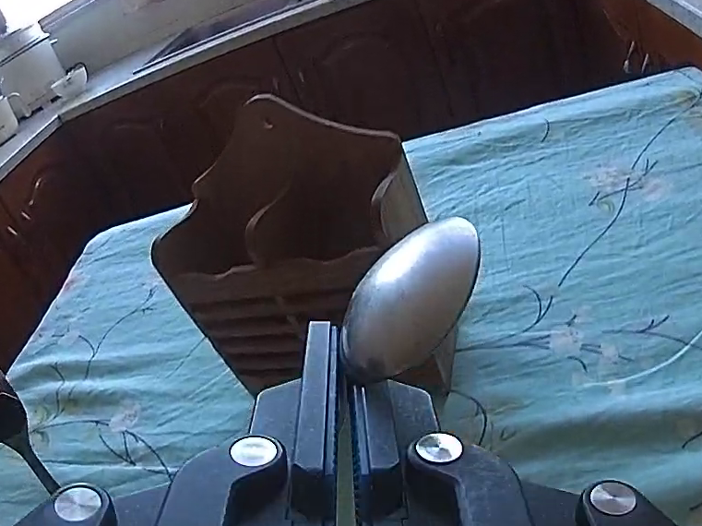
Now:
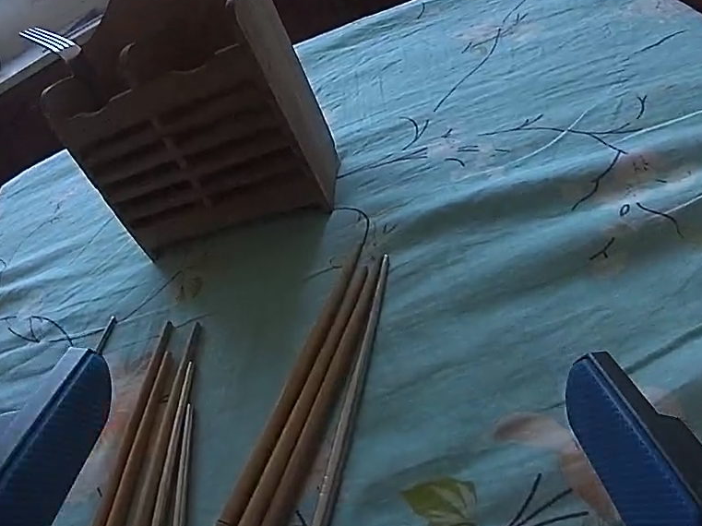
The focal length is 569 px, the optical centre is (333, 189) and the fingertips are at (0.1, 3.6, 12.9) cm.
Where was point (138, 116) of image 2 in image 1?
[261, 292]
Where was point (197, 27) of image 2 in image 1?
[325, 187]
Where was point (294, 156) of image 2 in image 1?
[421, 348]
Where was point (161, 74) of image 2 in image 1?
[290, 257]
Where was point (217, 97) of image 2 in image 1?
[347, 291]
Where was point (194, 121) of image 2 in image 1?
[320, 305]
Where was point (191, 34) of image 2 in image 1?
[320, 196]
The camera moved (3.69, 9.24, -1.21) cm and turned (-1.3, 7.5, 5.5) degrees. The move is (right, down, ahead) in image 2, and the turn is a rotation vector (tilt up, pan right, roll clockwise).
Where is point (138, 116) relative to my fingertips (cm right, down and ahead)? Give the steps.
In image 1: (261, 292)
Lens distortion: small
Without the rotation = (261, 292) rotated by (1.3, -7.5, -5.5) degrees = (194, 291)
Disparity in y = 291 - 116 = 175 px
Pixels from centre = 291 - 189 = 102 px
Depth = (focal length * move down - pixels from centre * move ahead) / disparity = (569 * 9.24 - 102 * (-1.21)) / 175 = (5257.56 - (-123.42)) / 175 = 5380.98 / 175 = 30.7 cm
Right of the camera ≈ -11.1 cm
Down from the camera ≈ -4.1 cm
From the fingertips = (right, down, depth) - fingertips = (-11.1, -4.1, 30.7) - (0.1, 3.6, 12.9) = (-11.2, -7.7, 17.8) cm
Between the fingers? no
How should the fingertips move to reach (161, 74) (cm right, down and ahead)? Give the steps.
In image 1: (290, 257)
Lens distortion: small
Without the rotation = (290, 257) rotated by (1.3, -7.5, -5.5) degrees = (220, 253)
Disparity in y = 253 - 74 = 179 px
Pixels from centre = 253 - 189 = 64 px
Depth = (focal length * move down - pixels from centre * move ahead) / disparity = (569 * 9.24 - 64 * (-1.21)) / 179 = (5257.56 - (-77.44)) / 179 = 5335 / 179 = 29.8 cm
Right of the camera ≈ -9.5 cm
Down from the camera ≈ -6.3 cm
From the fingertips = (right, down, depth) - fingertips = (-9.5, -6.3, 29.8) - (0.1, 3.6, 12.9) = (-9.6, -9.9, 16.9) cm
Between the fingers? no
